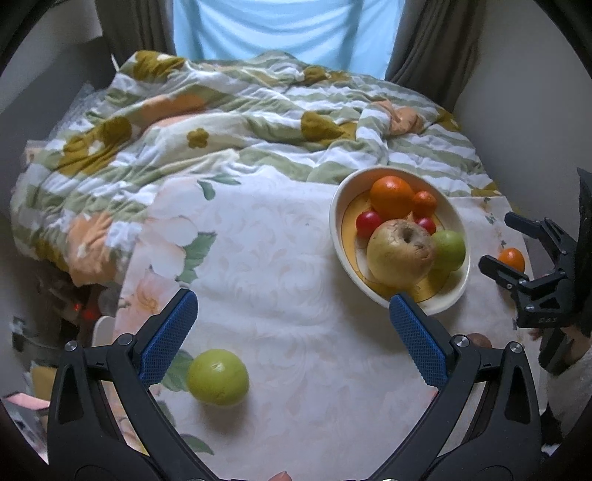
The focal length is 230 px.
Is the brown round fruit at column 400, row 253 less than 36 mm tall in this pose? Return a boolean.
False

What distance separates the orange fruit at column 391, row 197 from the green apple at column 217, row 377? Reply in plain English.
The segment joining the orange fruit at column 391, row 197 and the green apple at column 217, row 377 has a length of 252 mm.

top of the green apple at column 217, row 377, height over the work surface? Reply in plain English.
Measured up from the work surface, the highest point of the green apple at column 217, row 377 is at 48 mm.

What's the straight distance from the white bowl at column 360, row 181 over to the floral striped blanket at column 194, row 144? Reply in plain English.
The white bowl at column 360, row 181 and the floral striped blanket at column 194, row 144 are 490 mm apart.

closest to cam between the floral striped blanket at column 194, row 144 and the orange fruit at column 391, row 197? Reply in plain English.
Of the floral striped blanket at column 194, row 144 and the orange fruit at column 391, row 197, the shallower in depth is the orange fruit.

